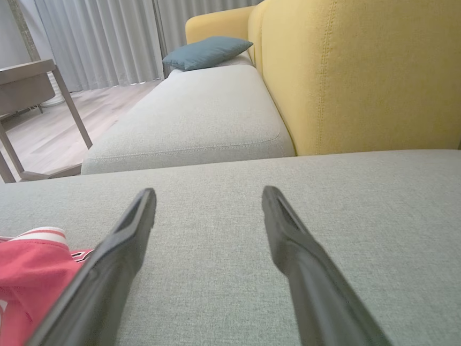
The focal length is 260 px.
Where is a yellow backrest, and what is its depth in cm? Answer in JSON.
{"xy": [377, 30], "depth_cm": 42.8}
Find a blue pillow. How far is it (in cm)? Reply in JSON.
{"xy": [205, 53], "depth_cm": 162.1}
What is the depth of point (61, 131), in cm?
218.7
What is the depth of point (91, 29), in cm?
349.4
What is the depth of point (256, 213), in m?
0.312
